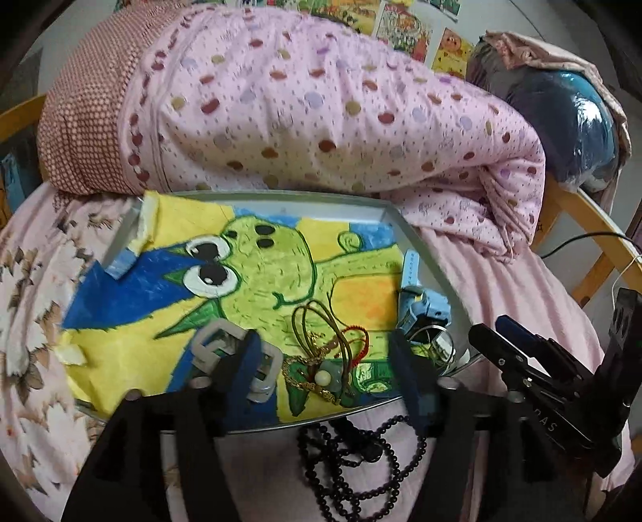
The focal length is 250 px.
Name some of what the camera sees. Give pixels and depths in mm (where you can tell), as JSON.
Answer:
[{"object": "shallow metal tray", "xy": [417, 241], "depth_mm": 299}, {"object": "grey hair clip", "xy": [272, 371], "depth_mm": 147}, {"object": "red string", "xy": [366, 346]}, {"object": "blue watch", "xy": [417, 304], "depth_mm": 193}, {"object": "rolled pink dotted quilt", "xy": [321, 113], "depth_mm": 219}, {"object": "wooden bed rail", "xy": [588, 217]}]

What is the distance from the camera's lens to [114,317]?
0.510 ft

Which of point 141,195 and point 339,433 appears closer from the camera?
point 339,433

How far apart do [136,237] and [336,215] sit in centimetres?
25.5

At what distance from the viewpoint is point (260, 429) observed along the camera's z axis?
4.67 inches

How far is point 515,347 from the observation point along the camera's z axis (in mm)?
120

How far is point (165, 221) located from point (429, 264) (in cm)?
31.9

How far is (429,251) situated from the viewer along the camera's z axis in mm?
282

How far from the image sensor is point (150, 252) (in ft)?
0.72

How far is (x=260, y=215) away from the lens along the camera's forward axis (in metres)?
0.30

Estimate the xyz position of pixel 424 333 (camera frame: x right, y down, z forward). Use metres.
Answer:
(0.091, 0.055, 0.200)

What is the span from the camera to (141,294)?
185 millimetres

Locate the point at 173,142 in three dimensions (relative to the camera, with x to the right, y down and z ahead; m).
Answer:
(-0.163, -0.140, 0.206)

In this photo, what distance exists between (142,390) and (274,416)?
0.10 m

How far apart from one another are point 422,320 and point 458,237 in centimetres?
26.0

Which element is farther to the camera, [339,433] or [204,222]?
[204,222]

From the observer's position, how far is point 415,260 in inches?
10.75

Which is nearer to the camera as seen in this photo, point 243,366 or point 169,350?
point 243,366
